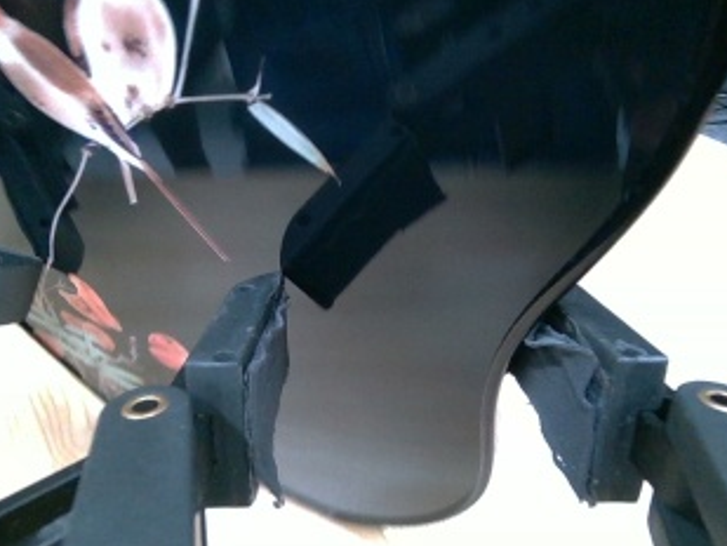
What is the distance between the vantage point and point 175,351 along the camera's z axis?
17.1 centimetres

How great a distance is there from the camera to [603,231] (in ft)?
0.24

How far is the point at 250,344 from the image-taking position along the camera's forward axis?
0.07 meters

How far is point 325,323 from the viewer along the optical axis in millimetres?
110

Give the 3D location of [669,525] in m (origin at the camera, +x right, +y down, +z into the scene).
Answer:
(0.039, 0.033, 0.066)

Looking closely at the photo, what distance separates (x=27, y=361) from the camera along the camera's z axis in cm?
24.0

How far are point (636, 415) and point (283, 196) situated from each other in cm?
6.7

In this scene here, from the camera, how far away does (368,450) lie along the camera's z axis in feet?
0.46

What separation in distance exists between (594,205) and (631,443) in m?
0.04

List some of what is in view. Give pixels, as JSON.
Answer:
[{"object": "tray", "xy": [518, 111]}]

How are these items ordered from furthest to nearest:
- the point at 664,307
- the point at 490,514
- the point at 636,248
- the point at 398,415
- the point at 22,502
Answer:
the point at 636,248 → the point at 664,307 → the point at 490,514 → the point at 398,415 → the point at 22,502

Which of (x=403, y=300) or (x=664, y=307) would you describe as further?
(x=664, y=307)

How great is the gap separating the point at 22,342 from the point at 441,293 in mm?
242

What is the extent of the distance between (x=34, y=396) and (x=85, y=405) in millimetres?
26

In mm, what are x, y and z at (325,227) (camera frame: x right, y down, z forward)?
(-7, -8, 93)

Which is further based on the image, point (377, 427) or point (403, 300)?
point (377, 427)

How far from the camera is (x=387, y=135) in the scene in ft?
0.26

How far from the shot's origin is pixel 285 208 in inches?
3.78
